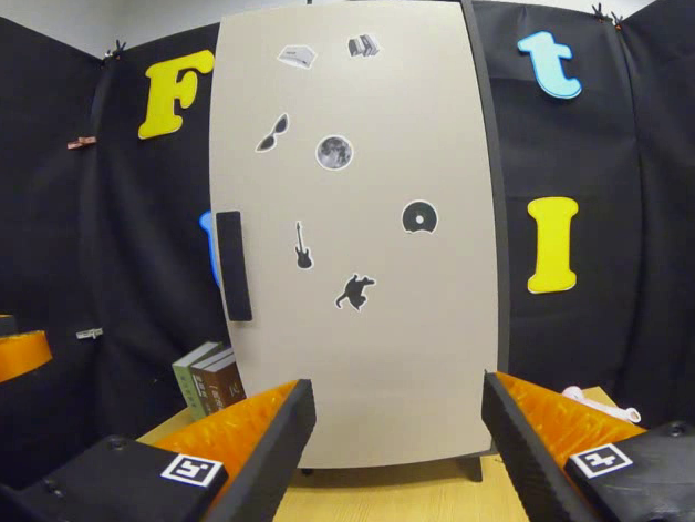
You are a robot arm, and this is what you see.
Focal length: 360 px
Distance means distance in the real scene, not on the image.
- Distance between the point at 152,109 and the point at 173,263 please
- Estimated: 50.7 cm.
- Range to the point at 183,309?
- Close to 91.8 cm.
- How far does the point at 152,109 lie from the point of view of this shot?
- I'd say 83.5 cm.
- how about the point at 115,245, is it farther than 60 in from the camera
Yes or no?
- No.
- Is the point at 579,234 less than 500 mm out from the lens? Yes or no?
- No.
